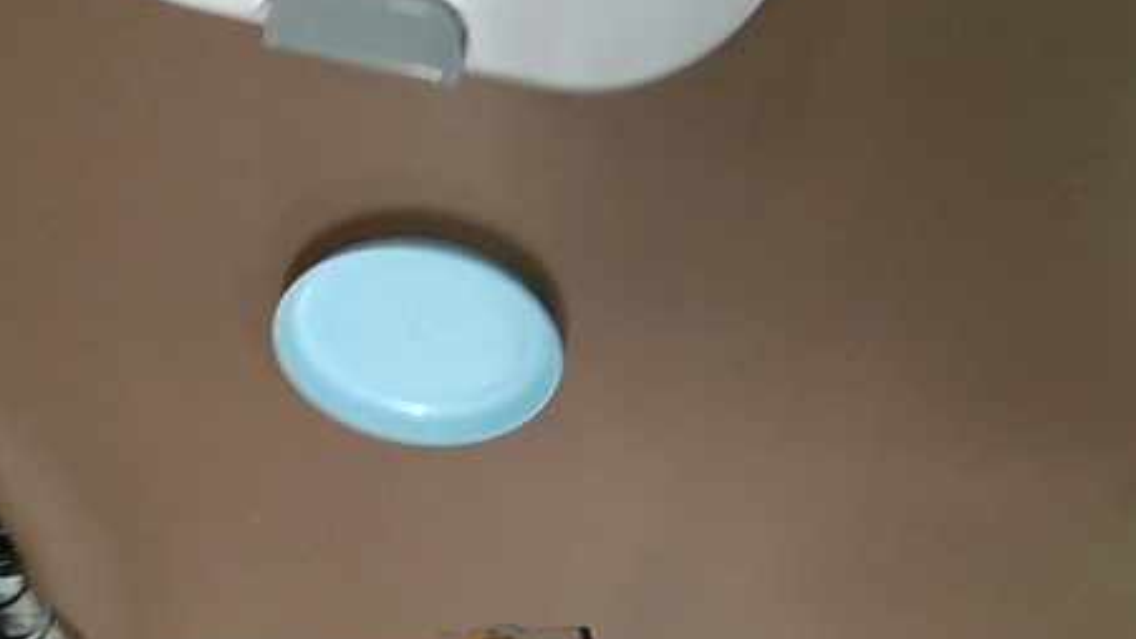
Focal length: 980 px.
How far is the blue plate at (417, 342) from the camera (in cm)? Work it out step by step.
True size ≈ 19.0 cm
Edges: (273, 329), (562, 353)
Size in the image = sqrt((562 - 273)^2 + (353 - 329)^2) = 290 px
Distance from the camera = focal length * true size / size in the image = 980 * 19.0 / 290 = 64.2 cm
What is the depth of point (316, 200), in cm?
57.5
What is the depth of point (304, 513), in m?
0.831
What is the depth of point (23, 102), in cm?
54.6
